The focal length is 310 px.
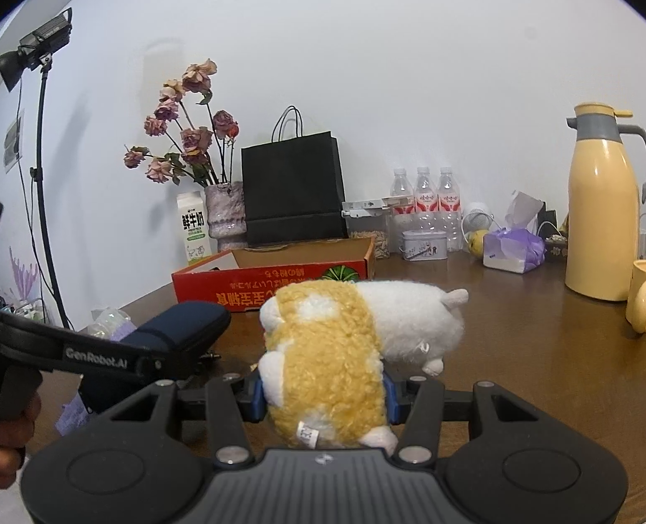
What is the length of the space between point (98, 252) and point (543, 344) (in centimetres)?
149.0

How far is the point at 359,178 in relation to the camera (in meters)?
0.832

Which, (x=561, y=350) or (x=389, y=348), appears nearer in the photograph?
(x=389, y=348)

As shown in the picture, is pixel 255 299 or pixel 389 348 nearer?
pixel 389 348

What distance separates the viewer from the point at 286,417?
96mm

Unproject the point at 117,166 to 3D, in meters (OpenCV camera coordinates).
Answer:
(-0.813, -0.402, 0.995)

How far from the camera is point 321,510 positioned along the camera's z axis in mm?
39

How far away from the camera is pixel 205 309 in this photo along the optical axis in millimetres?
246

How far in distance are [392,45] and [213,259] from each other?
0.763 metres

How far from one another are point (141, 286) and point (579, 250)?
134.0cm

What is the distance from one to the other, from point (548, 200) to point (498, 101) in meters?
0.319

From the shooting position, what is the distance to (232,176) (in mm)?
892

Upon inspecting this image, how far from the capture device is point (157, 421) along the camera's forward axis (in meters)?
0.062

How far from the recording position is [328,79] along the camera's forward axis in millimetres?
785

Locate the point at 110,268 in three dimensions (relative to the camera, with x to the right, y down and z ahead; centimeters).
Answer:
(-90.8, 0.7, 110.3)

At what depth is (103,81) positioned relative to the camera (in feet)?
3.053

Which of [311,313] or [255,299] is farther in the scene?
[255,299]

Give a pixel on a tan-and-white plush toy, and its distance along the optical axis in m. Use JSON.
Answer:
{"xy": [324, 357], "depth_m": 0.107}
